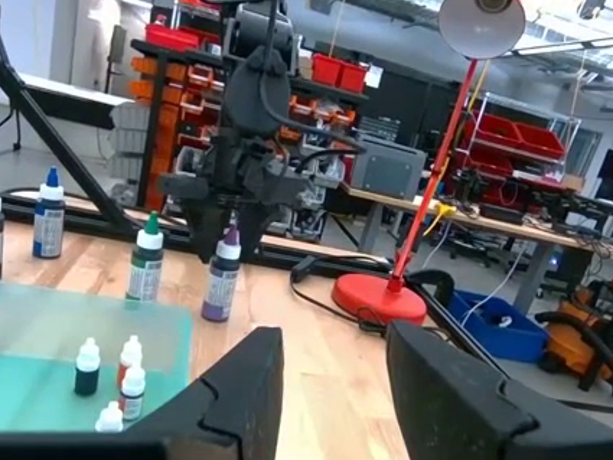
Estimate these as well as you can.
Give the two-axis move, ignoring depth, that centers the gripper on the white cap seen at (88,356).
Go 17.7 centimetres to the left and 15.4 centimetres down.
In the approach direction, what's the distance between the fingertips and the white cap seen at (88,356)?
Around 23.0 centimetres to go.
